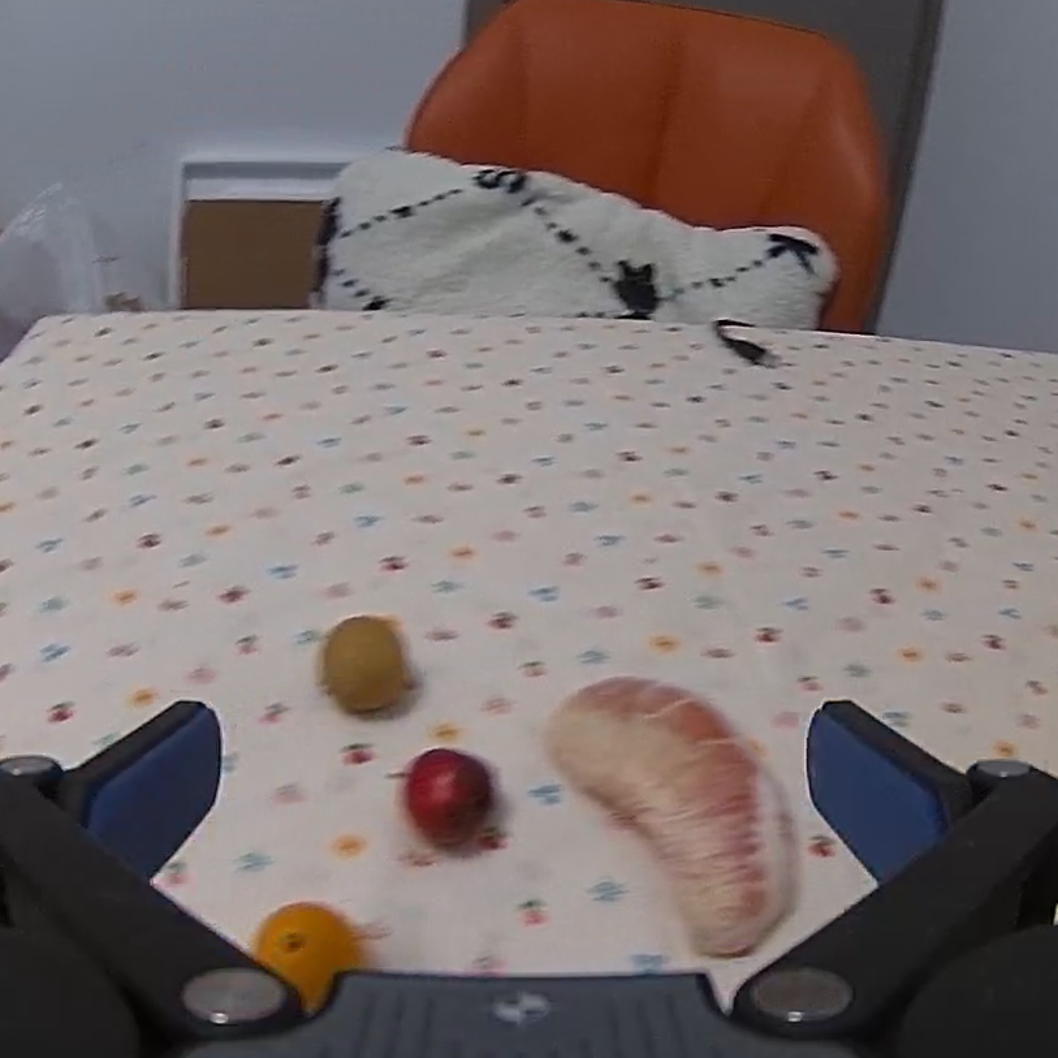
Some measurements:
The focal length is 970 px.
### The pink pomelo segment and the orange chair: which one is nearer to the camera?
pink pomelo segment

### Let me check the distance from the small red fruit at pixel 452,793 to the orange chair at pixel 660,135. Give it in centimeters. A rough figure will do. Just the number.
84

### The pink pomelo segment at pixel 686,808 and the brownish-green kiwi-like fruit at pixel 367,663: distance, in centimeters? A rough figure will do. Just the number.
9

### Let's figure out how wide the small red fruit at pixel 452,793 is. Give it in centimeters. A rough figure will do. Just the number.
2

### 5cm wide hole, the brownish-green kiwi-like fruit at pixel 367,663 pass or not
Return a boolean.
true

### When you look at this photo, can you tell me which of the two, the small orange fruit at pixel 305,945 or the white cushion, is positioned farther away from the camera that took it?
white cushion

